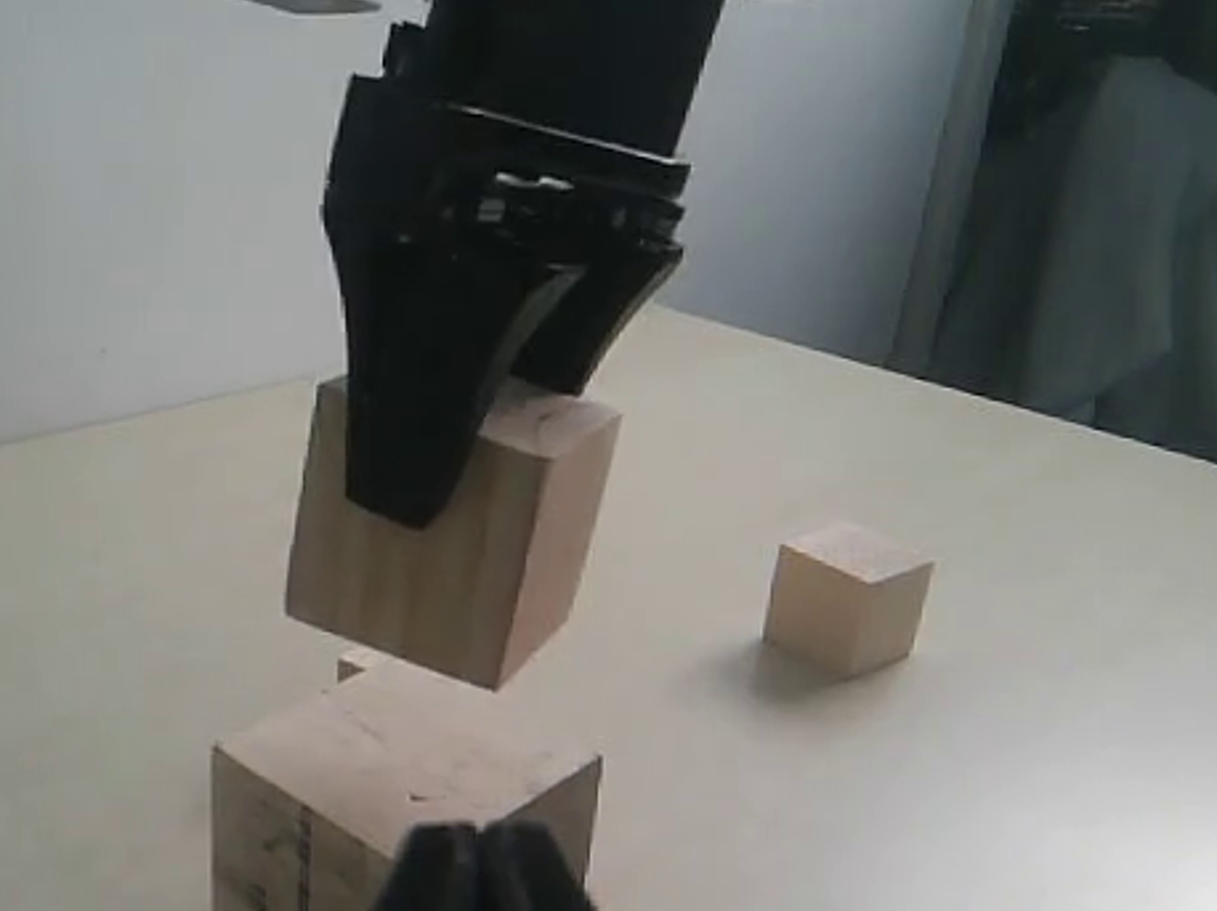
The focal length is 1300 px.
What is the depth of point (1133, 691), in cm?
58.9
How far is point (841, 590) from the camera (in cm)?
56.8
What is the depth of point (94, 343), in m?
0.78
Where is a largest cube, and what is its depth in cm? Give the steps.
Pixel: (389, 787)
Edges: (211, 887), (543, 738)
Size in the image = √((543 − 211)² + (887 − 738)²) = 364 px
Real size ≈ 10.8 cm
Distance from the camera = focal length × real size ÷ size in the image = 1300 × 10.8 ÷ 364 = 38.6 cm
